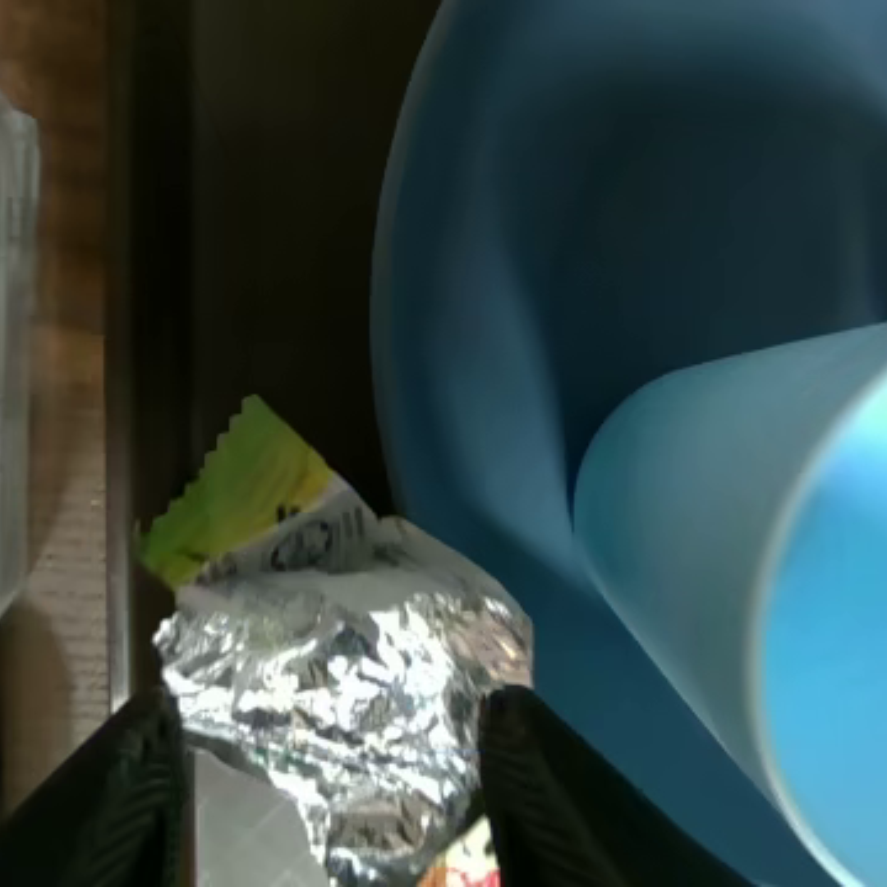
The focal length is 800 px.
What distance is the light blue cup at (779, 513) from the robot's fingertips? Round it. about 6 centimeters
